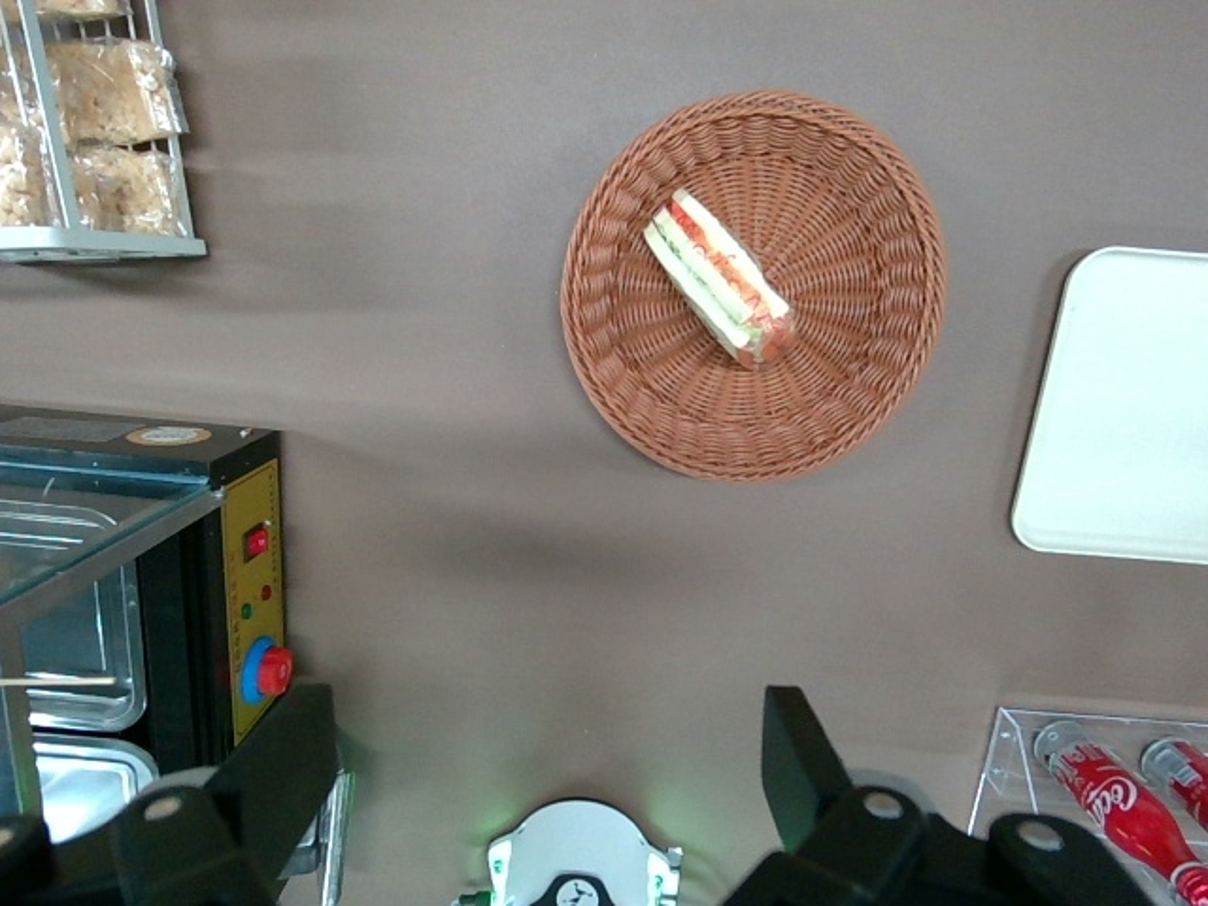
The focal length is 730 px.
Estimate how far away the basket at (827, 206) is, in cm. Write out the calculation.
Real size ≈ 29.3 cm
Opposite edges: (753, 93), (753, 480)
Size in the image = 480 - 93 = 387 px
Depth = focal length × real size / size in the image = 730 × 29.3 / 387 = 55.3 cm
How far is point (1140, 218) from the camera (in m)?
0.59
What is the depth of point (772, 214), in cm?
58.6
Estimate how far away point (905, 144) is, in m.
0.58
